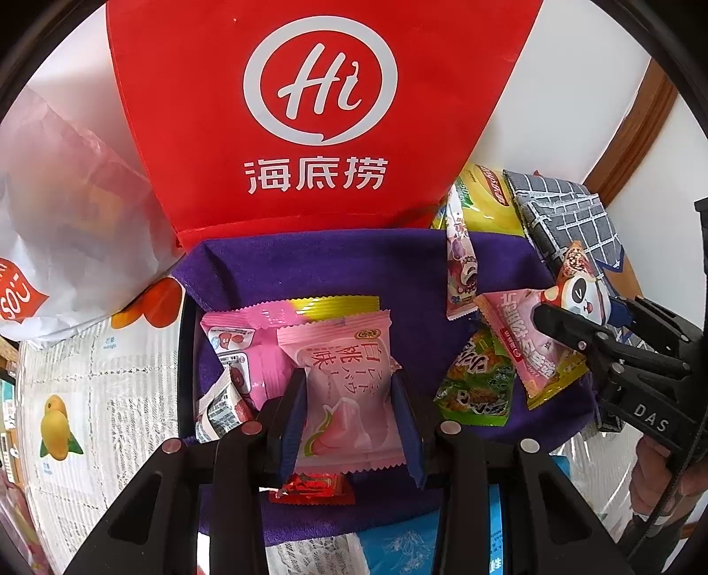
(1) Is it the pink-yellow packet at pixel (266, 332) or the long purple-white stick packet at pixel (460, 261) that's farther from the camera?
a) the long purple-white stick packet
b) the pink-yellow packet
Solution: a)
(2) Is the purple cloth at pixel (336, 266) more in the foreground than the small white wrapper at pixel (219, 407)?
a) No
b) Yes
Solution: a)
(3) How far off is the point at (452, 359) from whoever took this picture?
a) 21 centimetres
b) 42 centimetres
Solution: a)
